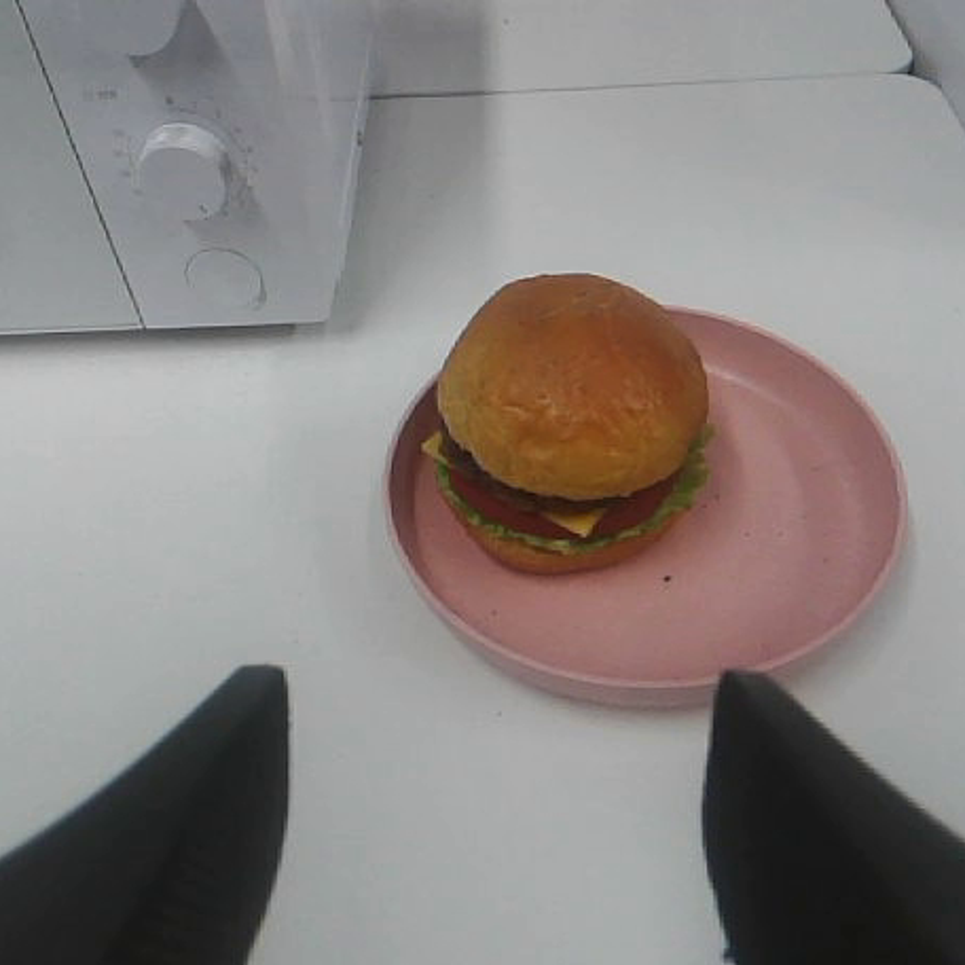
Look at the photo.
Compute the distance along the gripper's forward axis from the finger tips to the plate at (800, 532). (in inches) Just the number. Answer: 11.2
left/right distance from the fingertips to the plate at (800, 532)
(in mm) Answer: right 119
